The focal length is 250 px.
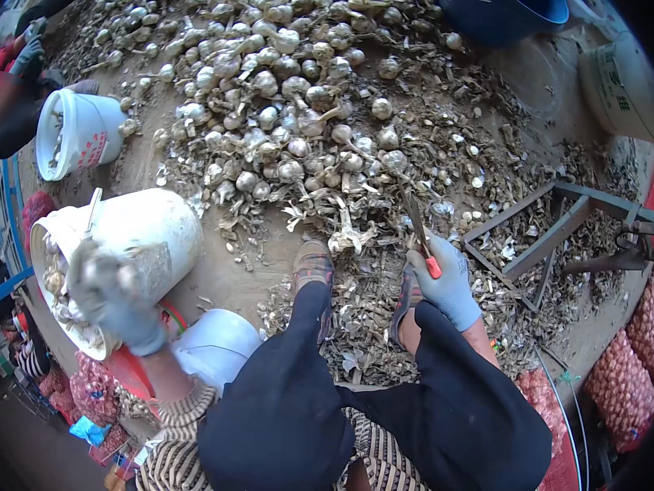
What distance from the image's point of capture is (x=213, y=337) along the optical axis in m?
0.541

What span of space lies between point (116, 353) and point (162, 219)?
522 mm

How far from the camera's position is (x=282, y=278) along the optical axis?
0.619m

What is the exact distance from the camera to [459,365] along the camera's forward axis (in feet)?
0.762

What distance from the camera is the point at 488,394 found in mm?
165

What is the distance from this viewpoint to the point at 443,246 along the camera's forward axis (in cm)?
33.9

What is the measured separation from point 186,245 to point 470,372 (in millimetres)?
613

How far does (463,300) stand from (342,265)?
300 millimetres

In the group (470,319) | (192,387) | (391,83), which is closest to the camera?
(192,387)

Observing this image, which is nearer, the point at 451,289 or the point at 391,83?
the point at 451,289

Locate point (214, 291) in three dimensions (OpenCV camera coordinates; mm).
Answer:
(-327, 136, 675)

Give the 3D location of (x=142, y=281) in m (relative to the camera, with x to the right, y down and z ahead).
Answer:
(-0.344, 0.069, 0.377)

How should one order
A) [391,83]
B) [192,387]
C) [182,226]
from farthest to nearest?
[182,226], [391,83], [192,387]

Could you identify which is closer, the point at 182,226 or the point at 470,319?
the point at 470,319

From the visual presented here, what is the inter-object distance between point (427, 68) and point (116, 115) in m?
0.835

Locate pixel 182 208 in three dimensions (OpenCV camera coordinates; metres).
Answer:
(-0.358, -0.092, 0.547)

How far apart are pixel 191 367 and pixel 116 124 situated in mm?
699

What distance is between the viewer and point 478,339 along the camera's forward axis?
1.051 feet

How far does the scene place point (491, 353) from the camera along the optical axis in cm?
31.4

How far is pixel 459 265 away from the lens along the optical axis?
0.331 m

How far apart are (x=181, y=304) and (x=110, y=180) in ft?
1.660

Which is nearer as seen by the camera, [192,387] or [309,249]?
[192,387]

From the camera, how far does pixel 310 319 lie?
11.58 inches
